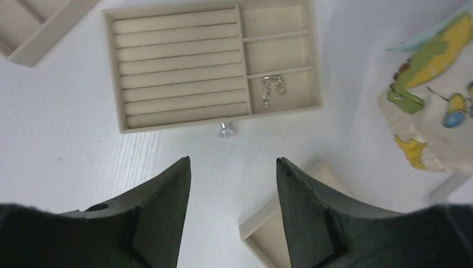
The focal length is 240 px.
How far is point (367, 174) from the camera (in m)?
0.309
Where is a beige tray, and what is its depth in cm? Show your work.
Pixel: (196, 51)
Edges: (112, 72), (315, 48)
Size in pixels = √((315 - 112)² + (72 - 48)²) = 204 px
Actual size ≈ 22.8 cm
Distance from the camera = focal length × actual size / size in pixels = 240 × 22.8 / 204 = 26.8 cm
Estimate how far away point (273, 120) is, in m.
0.297
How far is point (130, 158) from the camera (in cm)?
29.0
